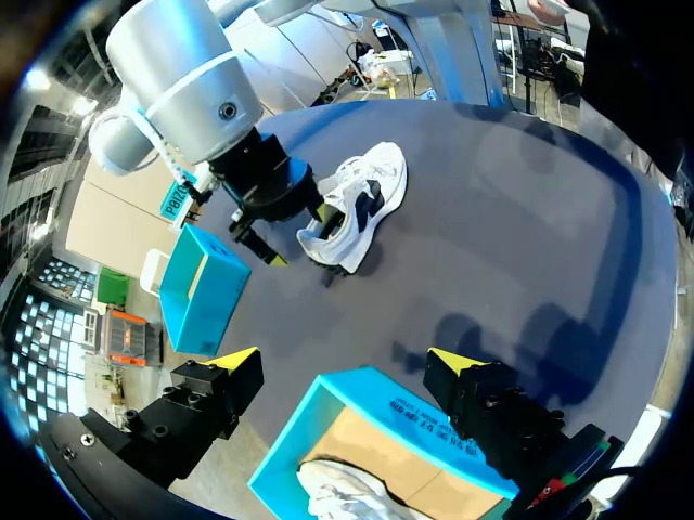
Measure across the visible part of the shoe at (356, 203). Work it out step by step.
Actual size: about 13.4 cm
Endpoints: (321, 180), (381, 220)
Size in the image = sqrt((381 - 321)^2 + (220 - 180)^2) = 72 px
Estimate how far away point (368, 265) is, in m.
0.42
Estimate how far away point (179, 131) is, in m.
0.13
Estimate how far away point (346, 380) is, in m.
0.26
